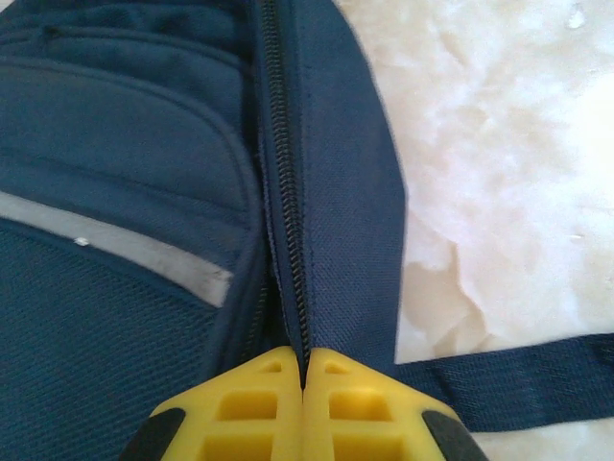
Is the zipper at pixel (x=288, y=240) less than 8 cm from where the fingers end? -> Yes.
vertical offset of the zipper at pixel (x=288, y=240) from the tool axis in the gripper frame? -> Up: 2.6 cm.
